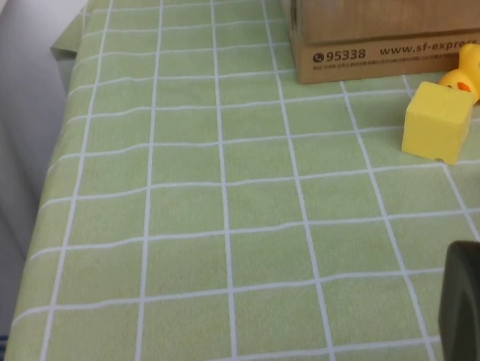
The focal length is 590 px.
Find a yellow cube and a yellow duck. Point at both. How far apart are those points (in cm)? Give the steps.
Yellow cube: at (440, 110), depth ~ 37.2 cm
Yellow duck: at (479, 75), depth ~ 40.5 cm
Difference in the image plane ~ 4.4 cm
Depth difference = 40.5 - 37.2 = 3.3 cm
Total distance = sqrt(difference in the image plane**2 + depth difference**2) = sqrt(4.4**2 + 3.3**2) = 5.5 cm
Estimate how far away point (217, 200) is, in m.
0.373
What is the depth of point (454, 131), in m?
0.367
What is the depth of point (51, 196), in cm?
38.5
